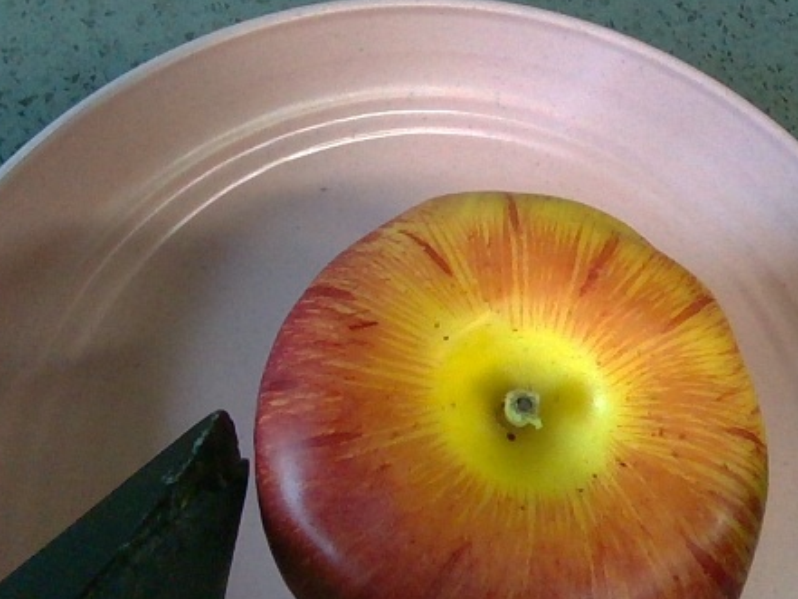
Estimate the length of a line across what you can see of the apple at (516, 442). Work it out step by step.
Actual span ≈ 6.1 cm
Edge pixels: (256, 442), (764, 442)
Span in the image = 764 - 256 = 508 px
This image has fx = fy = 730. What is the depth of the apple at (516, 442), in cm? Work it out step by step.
Distance = focal length · actual span / span in the image = 730 · 6.1 / 508 = 8.8 cm
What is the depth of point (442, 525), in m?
0.077
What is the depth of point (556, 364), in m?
0.085
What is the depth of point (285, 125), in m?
0.157
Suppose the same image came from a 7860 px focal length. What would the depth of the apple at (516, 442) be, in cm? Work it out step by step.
Distance = focal length · actual span / span in the image = 7860 · 6.1 / 508 = 94.4 cm
